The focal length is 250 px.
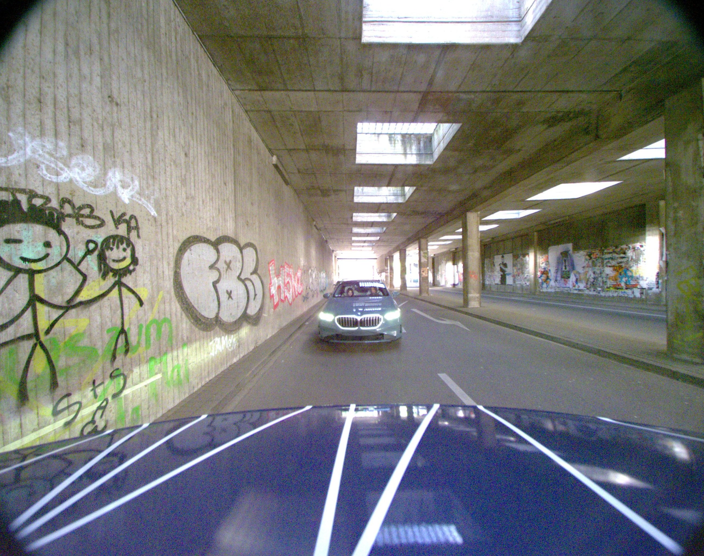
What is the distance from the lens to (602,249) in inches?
518

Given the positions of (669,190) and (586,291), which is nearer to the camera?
(669,190)

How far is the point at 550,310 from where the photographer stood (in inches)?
427

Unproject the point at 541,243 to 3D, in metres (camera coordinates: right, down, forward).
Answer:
(13.13, -2.62, 17.28)

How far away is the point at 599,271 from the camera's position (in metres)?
13.3

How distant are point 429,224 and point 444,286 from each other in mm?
21266

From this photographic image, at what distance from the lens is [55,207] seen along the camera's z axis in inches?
70.7

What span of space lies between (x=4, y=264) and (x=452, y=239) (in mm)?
23982

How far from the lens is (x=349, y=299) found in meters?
7.57

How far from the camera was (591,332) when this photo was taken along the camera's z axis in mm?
6179

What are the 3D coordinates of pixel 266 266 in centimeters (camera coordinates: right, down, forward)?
(-221, -37, 626)

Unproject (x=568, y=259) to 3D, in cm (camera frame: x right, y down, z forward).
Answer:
(1322, -131, 1520)

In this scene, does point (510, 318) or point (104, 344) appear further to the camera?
point (510, 318)

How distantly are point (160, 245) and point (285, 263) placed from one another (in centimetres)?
529

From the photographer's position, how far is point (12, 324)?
61.3 inches

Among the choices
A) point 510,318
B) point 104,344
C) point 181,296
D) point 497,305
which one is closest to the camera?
point 104,344

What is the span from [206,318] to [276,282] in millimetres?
3532

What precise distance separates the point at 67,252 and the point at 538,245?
22.1 meters

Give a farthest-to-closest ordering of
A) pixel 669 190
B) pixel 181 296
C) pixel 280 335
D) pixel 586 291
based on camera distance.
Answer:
pixel 586 291 > pixel 280 335 > pixel 669 190 > pixel 181 296

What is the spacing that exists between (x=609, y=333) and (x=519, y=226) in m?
12.9

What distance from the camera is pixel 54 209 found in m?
1.80

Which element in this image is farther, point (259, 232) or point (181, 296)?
point (259, 232)

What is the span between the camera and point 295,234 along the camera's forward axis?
32.1 ft
